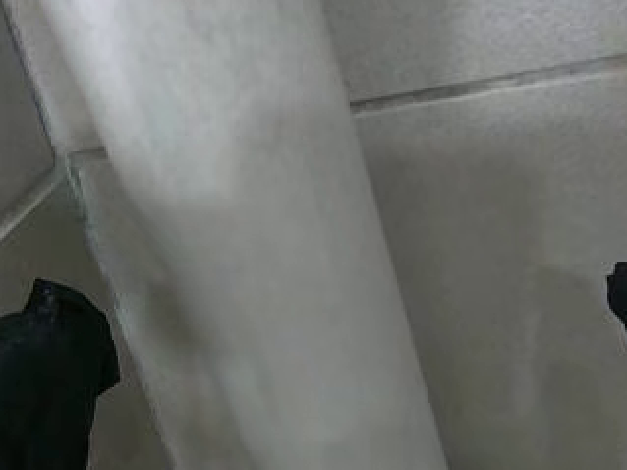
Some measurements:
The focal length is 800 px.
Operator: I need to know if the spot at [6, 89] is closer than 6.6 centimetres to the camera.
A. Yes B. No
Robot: B
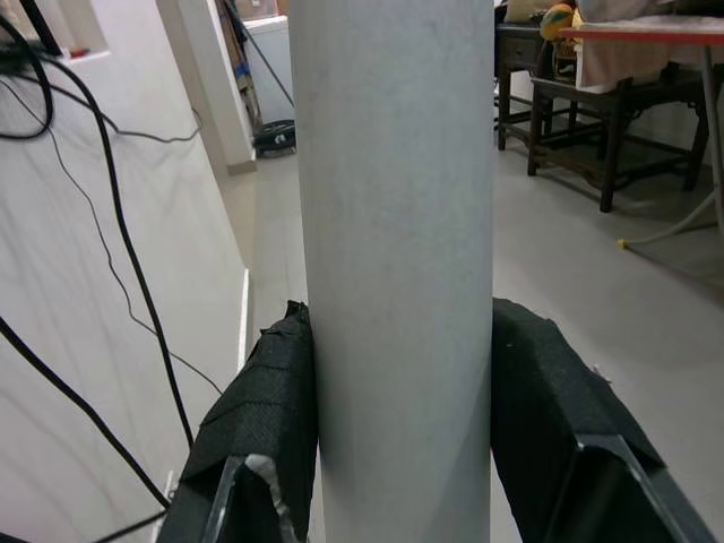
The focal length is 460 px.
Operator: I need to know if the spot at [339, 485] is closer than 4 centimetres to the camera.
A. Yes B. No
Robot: B
